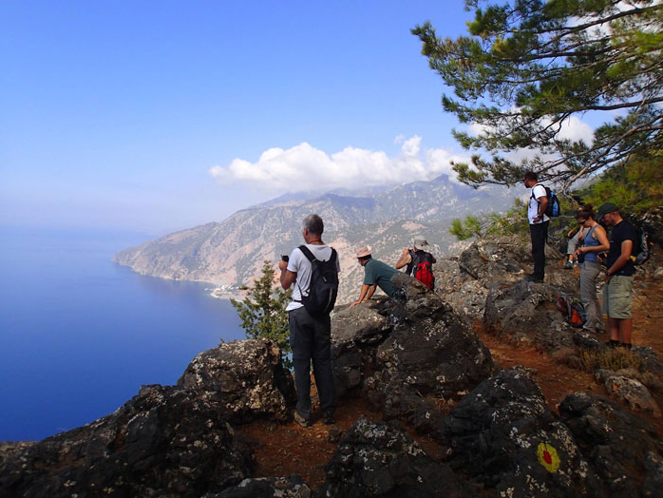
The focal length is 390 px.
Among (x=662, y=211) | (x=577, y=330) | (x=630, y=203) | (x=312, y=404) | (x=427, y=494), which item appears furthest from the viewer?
(x=662, y=211)

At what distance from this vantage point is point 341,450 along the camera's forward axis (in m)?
3.18

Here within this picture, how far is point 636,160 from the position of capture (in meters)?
11.5

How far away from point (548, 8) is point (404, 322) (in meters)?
10.6

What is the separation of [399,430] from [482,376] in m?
2.76

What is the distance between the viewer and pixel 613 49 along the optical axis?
10281 mm

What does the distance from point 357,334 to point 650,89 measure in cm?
1031

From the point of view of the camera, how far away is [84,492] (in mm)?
2802

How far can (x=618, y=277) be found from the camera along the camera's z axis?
21.7 feet

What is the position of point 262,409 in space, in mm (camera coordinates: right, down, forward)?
(-918, 2135, 5196)

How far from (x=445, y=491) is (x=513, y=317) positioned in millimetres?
6473

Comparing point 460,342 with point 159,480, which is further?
point 460,342

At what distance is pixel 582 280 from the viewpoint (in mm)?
7921

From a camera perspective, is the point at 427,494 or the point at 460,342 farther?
the point at 460,342

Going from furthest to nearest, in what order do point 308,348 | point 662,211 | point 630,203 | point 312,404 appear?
point 662,211
point 630,203
point 312,404
point 308,348

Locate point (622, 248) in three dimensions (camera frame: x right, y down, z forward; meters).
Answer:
(4.79, -0.01, 6.41)

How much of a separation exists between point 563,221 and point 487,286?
19.1 feet

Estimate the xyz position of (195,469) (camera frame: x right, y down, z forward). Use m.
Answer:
(-1.15, 1.87, 3.29)

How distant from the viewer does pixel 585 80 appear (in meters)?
10.3

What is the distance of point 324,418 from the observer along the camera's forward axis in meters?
5.26

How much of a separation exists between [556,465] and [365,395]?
120 inches

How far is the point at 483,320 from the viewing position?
31.4 feet

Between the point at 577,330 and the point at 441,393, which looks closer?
the point at 441,393
